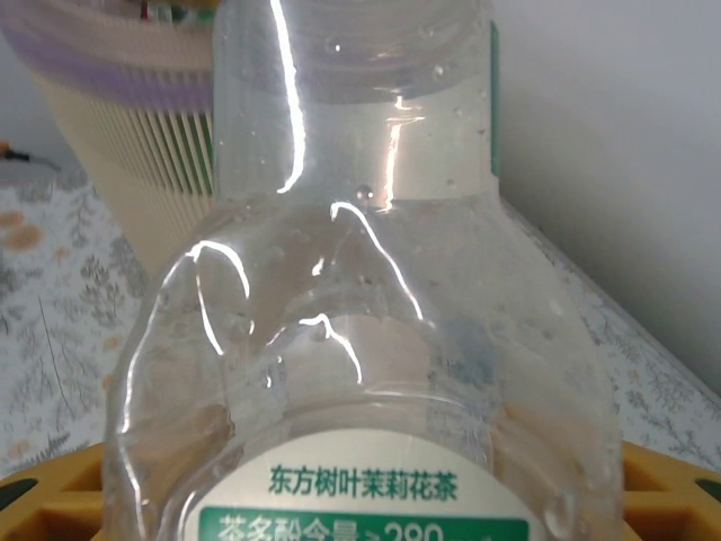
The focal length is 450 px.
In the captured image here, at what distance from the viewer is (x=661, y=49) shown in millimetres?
417

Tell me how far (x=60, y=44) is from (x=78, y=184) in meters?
0.41

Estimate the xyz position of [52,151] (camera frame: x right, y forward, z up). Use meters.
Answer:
(-0.439, 0.623, 0.167)

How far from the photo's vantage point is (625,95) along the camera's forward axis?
0.46 m

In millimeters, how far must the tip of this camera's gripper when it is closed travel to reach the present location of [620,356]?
447

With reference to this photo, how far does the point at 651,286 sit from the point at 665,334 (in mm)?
57

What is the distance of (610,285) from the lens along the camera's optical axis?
0.55 metres

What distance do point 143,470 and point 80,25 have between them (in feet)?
0.71

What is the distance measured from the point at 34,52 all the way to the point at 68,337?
0.28m

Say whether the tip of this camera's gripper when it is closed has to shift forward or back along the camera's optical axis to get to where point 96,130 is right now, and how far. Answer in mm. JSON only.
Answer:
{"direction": "forward", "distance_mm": 164}

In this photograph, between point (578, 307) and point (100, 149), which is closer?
point (100, 149)

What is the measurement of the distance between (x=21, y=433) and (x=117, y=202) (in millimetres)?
214

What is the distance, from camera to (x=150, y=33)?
0.19 metres

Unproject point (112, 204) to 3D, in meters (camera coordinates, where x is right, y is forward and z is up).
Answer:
(-0.191, 0.337, 0.050)

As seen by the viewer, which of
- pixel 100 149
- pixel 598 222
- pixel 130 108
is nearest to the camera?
pixel 130 108

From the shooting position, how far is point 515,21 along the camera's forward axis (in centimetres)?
55.0

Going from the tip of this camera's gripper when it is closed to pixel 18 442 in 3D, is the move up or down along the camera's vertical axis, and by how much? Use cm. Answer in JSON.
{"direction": "down", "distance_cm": 10.7}

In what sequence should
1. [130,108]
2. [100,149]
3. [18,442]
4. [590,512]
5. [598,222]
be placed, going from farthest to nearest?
1. [598,222]
2. [18,442]
3. [100,149]
4. [130,108]
5. [590,512]

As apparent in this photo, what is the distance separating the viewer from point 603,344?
459 mm

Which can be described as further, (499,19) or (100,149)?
(499,19)

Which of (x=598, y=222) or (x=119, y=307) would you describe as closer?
(x=119, y=307)

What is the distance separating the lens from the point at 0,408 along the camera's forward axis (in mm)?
375

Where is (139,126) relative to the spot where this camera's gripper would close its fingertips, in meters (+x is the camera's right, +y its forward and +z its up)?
(-0.122, 0.146, 0.112)

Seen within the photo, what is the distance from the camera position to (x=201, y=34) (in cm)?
19.6

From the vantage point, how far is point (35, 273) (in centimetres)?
46.9

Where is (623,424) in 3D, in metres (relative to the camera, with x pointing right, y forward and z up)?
(0.241, 0.405, -0.142)

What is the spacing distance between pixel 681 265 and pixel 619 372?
0.14 metres
